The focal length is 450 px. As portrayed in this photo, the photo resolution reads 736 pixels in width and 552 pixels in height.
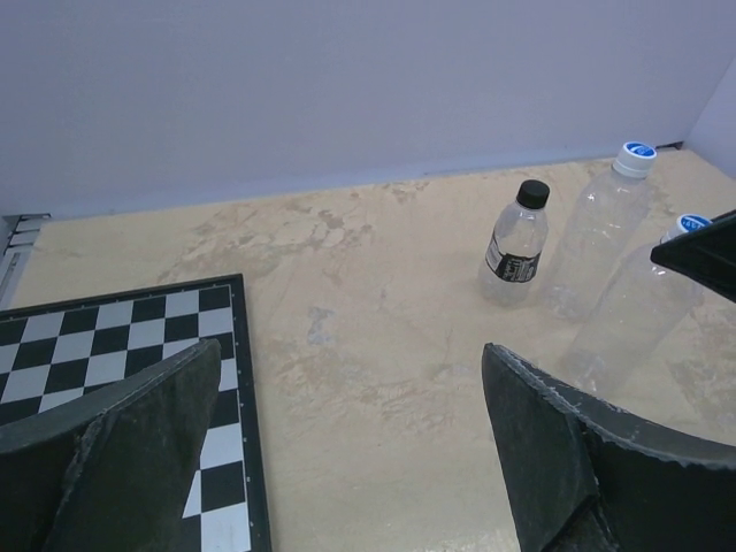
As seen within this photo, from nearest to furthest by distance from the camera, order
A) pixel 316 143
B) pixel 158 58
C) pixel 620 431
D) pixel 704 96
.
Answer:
pixel 620 431 → pixel 158 58 → pixel 316 143 → pixel 704 96

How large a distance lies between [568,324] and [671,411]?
13.3 cm

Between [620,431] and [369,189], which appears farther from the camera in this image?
[369,189]

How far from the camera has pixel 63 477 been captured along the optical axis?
7.3 cm

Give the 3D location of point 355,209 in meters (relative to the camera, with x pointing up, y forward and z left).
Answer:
(0.104, 0.670, 0.029)

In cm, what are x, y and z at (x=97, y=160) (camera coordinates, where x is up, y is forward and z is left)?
(16.7, 62.0, 38.9)

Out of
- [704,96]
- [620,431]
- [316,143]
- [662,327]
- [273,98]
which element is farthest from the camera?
[704,96]

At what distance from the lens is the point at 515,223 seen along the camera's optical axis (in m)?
0.470

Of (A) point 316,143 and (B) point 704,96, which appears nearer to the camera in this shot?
(A) point 316,143

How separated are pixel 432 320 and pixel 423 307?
0.069 feet

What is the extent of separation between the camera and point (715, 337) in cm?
52.5

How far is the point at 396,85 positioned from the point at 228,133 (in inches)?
9.98

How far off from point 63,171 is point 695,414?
32.74 inches

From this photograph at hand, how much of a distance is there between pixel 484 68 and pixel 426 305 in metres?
0.386

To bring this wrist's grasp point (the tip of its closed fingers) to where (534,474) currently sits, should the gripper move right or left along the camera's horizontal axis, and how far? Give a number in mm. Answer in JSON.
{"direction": "right", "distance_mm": 45}

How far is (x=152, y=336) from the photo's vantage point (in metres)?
0.470

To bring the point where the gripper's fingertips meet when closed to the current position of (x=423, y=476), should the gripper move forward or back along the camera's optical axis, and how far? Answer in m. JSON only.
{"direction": "forward", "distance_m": 0.253}

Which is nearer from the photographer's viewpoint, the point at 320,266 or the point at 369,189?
the point at 320,266

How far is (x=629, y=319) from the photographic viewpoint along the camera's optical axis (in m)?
0.391

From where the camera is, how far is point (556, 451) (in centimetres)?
9.1

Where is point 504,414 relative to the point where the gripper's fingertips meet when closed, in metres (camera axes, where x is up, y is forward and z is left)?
(-0.014, -0.023, -0.044)

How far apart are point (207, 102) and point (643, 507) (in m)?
0.662

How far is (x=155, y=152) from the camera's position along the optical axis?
24.90 inches

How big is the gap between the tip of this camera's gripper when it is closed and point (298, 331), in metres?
0.369

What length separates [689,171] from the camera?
0.786m

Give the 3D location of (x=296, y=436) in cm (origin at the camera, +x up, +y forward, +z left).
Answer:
(-14.8, 42.2, 7.5)

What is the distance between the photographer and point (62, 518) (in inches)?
2.86
